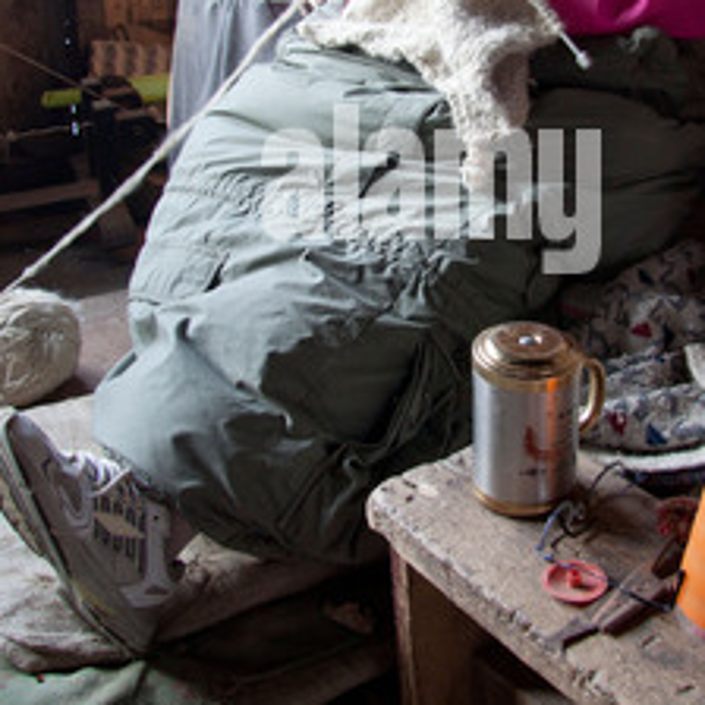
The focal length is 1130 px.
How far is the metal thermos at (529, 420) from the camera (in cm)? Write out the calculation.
Edges: (533, 321), (533, 519)
True size parallel to the image plane ≈ 19.5 cm
Size in the image = 519 − 321 = 198 px
Depth = focal length × true size / size in the image = 1130 × 19.5 / 198 = 111.3 cm
